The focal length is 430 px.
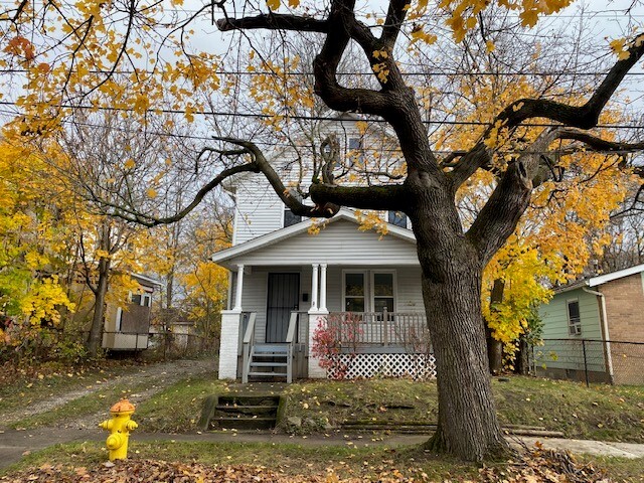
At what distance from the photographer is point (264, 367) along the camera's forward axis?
42.2 ft

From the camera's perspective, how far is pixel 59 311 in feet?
50.8

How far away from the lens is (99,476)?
4781 mm

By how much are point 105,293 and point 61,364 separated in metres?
3.00

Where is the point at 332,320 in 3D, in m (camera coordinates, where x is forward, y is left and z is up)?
(11.93, -0.29, -2.17)

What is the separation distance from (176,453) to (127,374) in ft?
31.2

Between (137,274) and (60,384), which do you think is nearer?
(60,384)

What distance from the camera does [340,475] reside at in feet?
16.4

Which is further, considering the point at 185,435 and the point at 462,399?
the point at 185,435

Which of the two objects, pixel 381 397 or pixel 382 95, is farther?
pixel 381 397

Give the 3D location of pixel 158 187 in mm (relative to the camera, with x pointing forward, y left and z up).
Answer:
(14148, 5330, 1755)

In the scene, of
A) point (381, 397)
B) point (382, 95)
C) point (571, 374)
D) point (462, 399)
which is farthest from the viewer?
point (571, 374)

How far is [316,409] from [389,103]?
6.24m

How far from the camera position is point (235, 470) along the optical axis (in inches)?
205

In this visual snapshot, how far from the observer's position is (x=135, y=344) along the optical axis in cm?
2028

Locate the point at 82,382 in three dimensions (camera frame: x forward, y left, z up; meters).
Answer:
(12.35, 6.83, -4.02)

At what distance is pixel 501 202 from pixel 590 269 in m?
27.7

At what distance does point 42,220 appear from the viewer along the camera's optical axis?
13.2m

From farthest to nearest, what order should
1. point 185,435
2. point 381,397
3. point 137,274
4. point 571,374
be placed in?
point 137,274 > point 571,374 > point 381,397 > point 185,435

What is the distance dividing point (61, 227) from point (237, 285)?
6319mm

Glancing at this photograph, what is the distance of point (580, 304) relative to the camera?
16.6 meters

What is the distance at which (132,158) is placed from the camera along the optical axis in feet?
45.0

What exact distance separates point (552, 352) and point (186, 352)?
55.9 ft
